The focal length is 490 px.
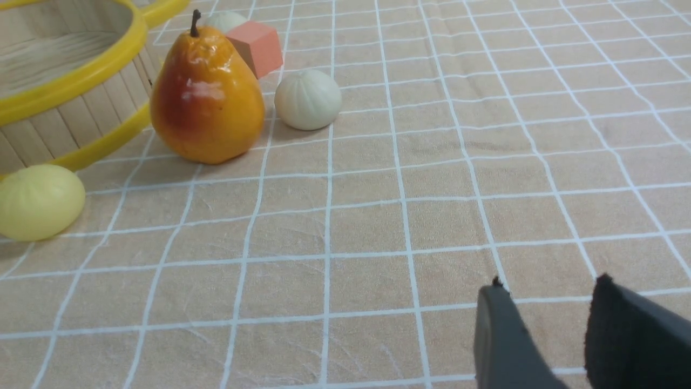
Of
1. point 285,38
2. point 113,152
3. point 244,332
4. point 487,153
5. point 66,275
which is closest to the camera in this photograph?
point 244,332

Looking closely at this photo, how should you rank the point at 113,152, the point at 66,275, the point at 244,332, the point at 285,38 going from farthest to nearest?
1. the point at 285,38
2. the point at 113,152
3. the point at 66,275
4. the point at 244,332

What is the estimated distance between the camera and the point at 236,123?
0.326m

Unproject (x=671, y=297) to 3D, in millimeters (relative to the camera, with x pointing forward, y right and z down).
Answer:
(238, 153, 46)

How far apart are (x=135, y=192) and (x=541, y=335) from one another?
0.891ft

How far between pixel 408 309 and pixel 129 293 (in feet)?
0.509

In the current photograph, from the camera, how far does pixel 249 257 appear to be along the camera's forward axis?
0.286 m

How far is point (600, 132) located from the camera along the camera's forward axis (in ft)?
1.107

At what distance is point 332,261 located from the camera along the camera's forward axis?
0.908 ft

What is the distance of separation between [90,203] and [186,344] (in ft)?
0.485

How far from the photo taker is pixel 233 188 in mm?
332

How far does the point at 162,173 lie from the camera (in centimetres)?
35.2

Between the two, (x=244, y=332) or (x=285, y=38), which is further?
(x=285, y=38)

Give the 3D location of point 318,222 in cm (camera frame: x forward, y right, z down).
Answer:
(30.2, -2.3, 1.2)

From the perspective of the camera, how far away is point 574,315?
237 mm

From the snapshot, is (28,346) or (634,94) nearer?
(28,346)

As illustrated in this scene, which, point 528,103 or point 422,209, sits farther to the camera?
point 528,103

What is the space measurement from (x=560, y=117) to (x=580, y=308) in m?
0.167

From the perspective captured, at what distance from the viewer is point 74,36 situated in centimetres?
45.8

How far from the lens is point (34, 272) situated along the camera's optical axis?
11.52 inches

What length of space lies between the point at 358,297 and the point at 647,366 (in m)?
0.180

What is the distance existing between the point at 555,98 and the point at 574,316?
19.7 cm

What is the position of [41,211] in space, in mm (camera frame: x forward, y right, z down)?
(294, -188, 5)
